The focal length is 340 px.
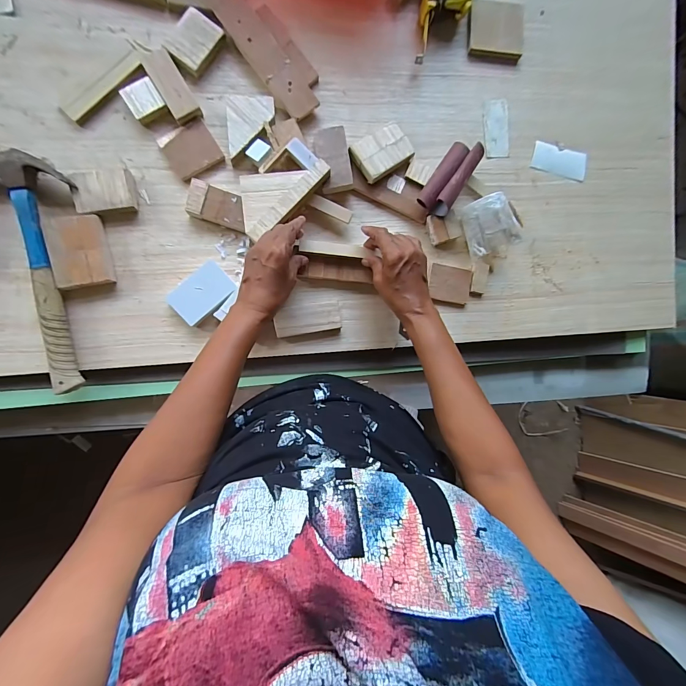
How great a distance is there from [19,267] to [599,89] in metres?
0.854

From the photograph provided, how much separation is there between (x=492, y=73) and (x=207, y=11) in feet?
1.286

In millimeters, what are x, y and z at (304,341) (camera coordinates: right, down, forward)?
(-53, -2, 483)

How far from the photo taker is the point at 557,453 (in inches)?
55.19

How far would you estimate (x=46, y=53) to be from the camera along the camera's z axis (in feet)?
1.418

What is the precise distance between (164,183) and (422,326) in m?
0.381

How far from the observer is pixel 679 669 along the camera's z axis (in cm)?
17.2

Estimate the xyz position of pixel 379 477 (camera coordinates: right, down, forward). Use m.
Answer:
(0.025, 0.091, 0.230)

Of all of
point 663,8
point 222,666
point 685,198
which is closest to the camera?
point 222,666

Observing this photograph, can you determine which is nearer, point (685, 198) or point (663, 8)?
point (663, 8)

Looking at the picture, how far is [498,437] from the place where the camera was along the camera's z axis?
35.4 cm

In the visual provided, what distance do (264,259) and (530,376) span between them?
48.8 cm

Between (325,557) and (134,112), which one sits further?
(134,112)

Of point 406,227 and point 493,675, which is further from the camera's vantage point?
point 406,227

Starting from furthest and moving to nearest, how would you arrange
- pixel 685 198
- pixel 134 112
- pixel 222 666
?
pixel 685 198 > pixel 134 112 > pixel 222 666

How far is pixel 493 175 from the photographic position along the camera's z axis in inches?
19.90

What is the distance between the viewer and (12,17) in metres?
0.428

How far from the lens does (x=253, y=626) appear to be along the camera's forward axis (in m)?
0.155

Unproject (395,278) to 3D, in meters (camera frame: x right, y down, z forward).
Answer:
(0.062, -0.076, 0.406)

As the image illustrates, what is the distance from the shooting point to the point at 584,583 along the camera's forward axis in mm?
232

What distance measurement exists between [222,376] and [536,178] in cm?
53.1

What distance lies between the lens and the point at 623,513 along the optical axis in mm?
1262

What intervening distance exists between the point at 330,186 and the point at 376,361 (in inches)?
10.09
